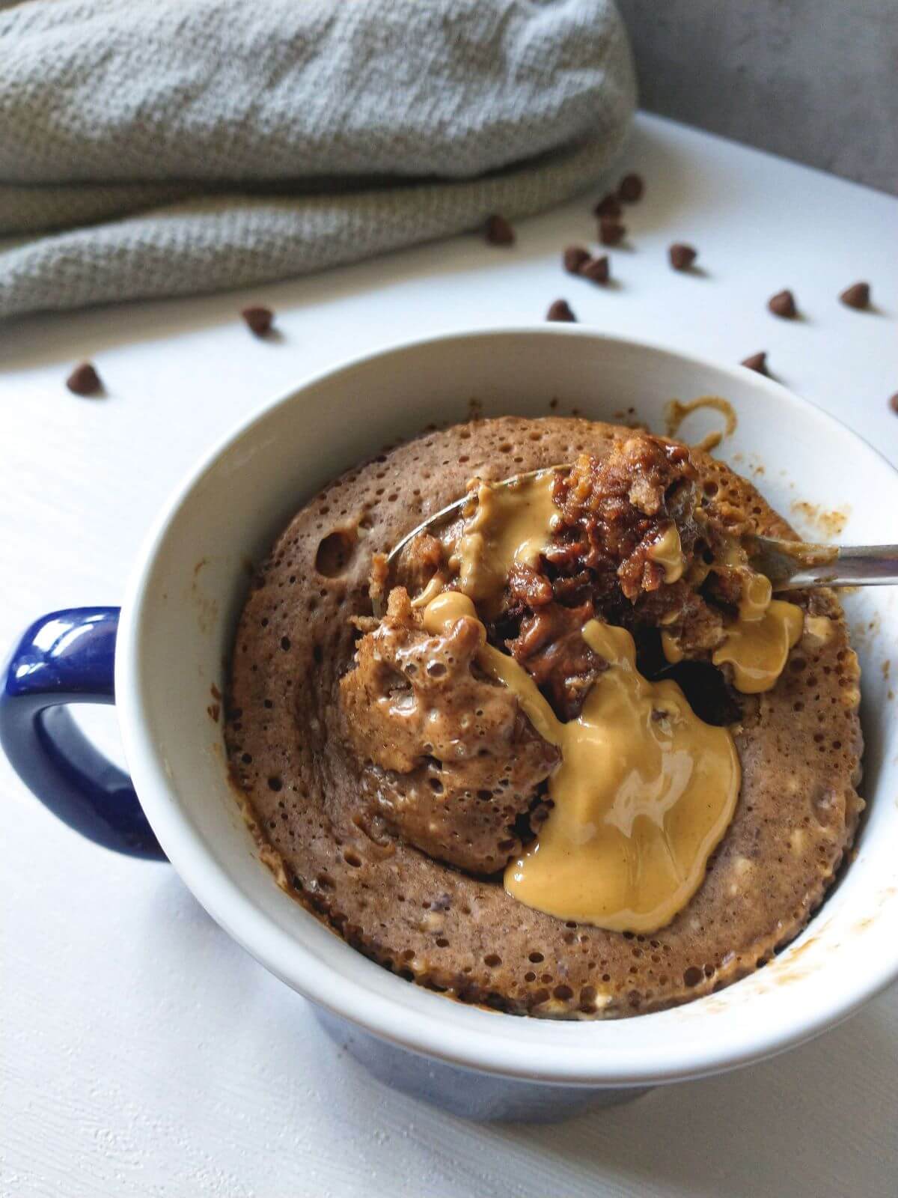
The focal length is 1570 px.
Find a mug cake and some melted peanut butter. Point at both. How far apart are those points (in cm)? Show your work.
Mug cake: at (548, 719), depth ~ 20.7 cm
Melted peanut butter: at (618, 788), depth ~ 20.5 cm
Gap in the image plane ~ 1.3 cm
Depth gap = 20.7 - 20.5 = 0.2 cm
Distance = sqrt(gap in the image plane**2 + depth gap**2) = sqrt(1.3**2 + 0.2**2) = 1.3 cm
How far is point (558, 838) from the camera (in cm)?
20.6
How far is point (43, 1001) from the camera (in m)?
0.233
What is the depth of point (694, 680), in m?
0.226
